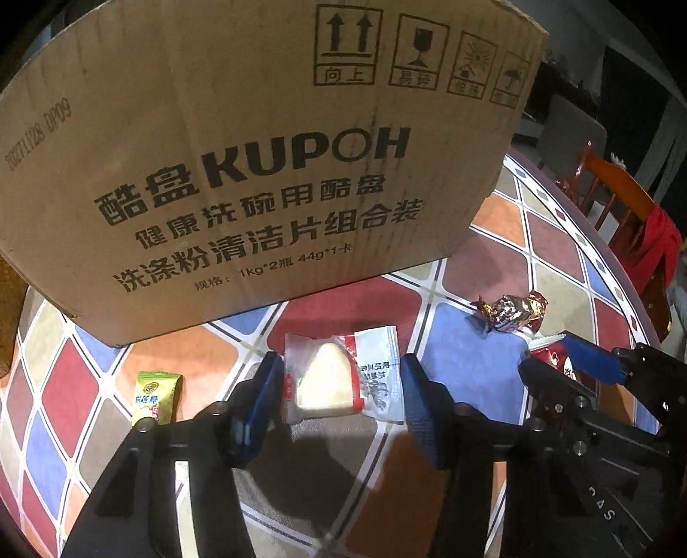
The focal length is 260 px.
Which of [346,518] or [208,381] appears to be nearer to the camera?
[346,518]

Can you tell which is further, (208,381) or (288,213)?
(208,381)

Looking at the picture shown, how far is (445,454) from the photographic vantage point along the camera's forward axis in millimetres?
62

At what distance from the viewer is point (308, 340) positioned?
0.13 m

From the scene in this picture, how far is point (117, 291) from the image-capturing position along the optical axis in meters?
0.08

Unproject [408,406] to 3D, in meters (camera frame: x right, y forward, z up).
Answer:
(0.029, 0.101, -0.048)

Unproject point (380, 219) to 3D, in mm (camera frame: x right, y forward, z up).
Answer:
(17, 107, 30)

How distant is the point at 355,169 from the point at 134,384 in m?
0.15

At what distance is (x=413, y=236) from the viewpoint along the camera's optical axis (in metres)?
0.13

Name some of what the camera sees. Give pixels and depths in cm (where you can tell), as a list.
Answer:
- clear-wrapped pale pastry (341, 378)
- small green candy (157, 397): 9.7 cm
- cardboard box (258, 150): 6.3 cm

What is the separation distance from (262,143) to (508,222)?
8.37 inches

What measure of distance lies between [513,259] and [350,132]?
163mm

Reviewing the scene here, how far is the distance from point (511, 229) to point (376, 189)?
0.535 feet

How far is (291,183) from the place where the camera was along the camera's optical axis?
0.253 ft

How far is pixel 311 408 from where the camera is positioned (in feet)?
0.35

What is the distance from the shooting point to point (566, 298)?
0.15 metres

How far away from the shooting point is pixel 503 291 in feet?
0.50

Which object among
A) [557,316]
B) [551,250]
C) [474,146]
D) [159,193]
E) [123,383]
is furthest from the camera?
[551,250]
